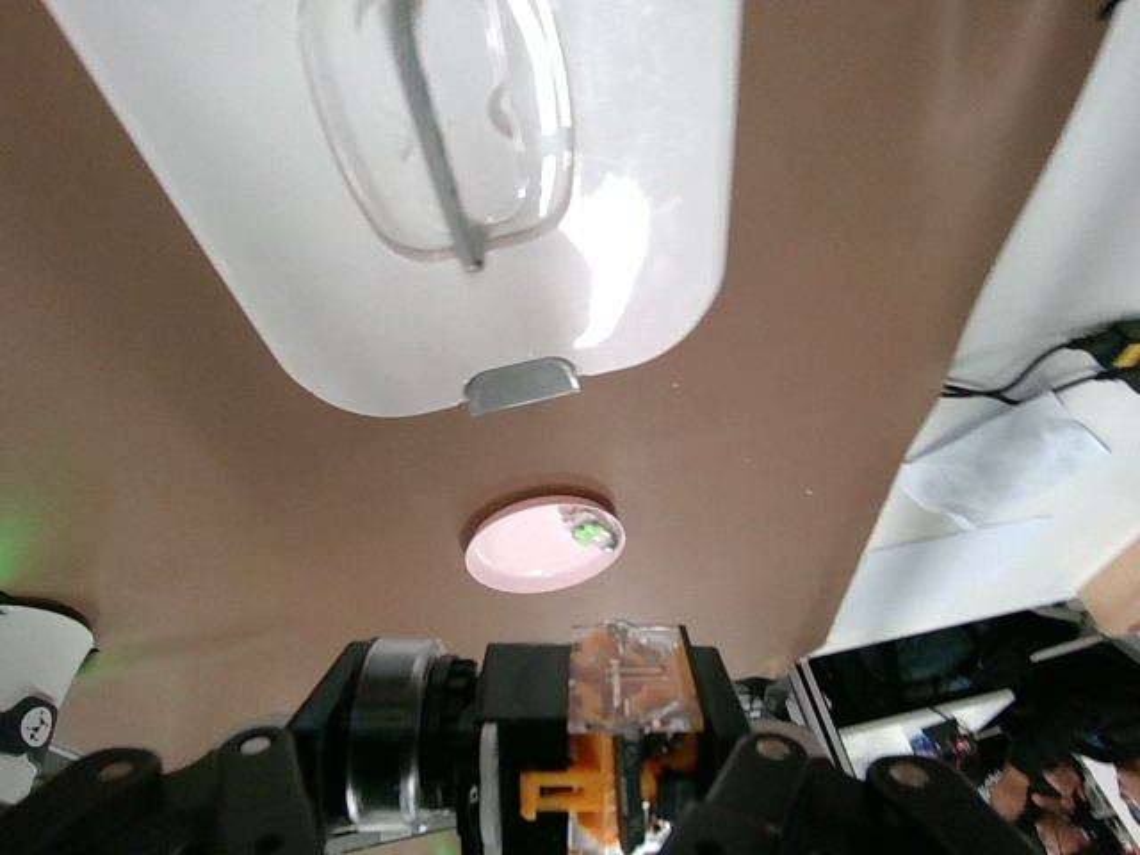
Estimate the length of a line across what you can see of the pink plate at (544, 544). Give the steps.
Real span ≈ 18.3 cm
Edge pixels: (465, 560), (622, 529)
Span in the image = sqrt((622 - 465)^2 + (560 - 529)^2) = 160 px
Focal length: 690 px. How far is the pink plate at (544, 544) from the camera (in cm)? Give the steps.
Depth = focal length * real span / span in the image = 690 * 18.3 / 160 = 78.9 cm
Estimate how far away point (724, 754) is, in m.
0.117
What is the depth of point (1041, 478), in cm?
91.9
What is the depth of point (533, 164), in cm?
29.7
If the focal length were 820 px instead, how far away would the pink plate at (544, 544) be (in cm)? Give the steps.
Depth = focal length * real span / span in the image = 820 * 18.3 / 160 = 93.8 cm
